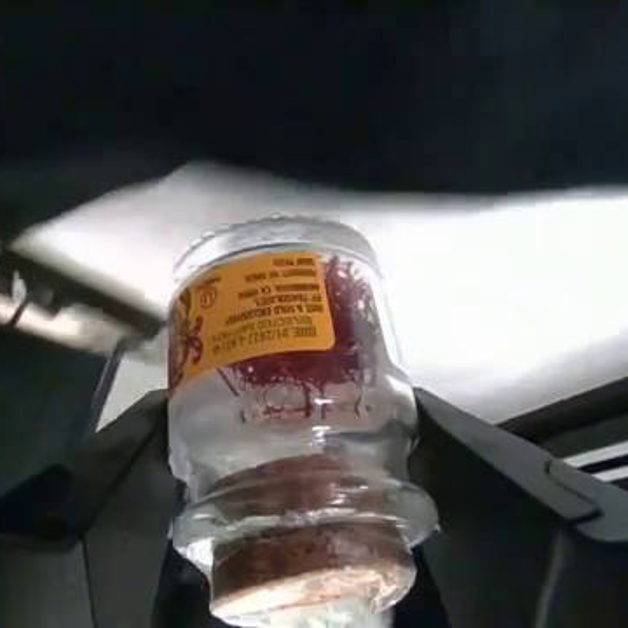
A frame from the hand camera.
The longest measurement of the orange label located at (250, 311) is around 3 centimetres.
